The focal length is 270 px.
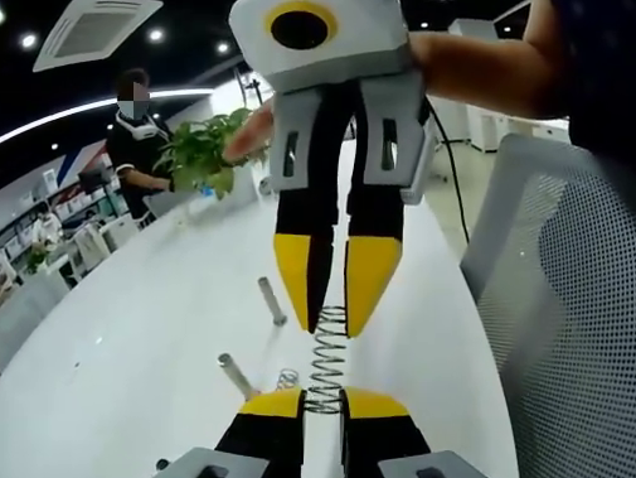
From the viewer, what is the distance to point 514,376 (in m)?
0.177

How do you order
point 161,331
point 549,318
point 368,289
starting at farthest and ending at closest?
point 161,331 > point 549,318 > point 368,289

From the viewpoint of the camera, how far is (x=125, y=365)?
267 millimetres

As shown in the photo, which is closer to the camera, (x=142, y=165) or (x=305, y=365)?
(x=305, y=365)

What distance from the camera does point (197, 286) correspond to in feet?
1.363

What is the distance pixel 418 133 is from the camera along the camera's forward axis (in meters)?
0.105

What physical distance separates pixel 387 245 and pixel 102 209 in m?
4.091

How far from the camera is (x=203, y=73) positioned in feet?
12.806

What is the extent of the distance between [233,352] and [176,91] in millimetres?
5213

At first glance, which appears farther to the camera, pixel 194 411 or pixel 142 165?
pixel 142 165

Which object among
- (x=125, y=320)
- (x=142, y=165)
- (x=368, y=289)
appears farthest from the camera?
(x=142, y=165)

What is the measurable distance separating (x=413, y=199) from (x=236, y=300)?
11.80 inches

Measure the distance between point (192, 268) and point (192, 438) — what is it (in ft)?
1.236

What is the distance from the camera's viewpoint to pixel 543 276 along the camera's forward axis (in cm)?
17.2

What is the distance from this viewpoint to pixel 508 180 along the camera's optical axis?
0.223 metres

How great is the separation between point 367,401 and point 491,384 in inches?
5.51

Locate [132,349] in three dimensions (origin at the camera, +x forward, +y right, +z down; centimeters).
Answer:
(29.5, -27.2, 15.2)

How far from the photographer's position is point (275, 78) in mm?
122

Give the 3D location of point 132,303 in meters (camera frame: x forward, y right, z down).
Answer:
(0.428, -0.371, 0.117)

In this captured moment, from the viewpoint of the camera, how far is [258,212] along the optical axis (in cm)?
70.9

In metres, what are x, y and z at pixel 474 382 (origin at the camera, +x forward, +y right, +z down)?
(0.156, 0.119, 0.107)

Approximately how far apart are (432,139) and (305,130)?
0.206ft
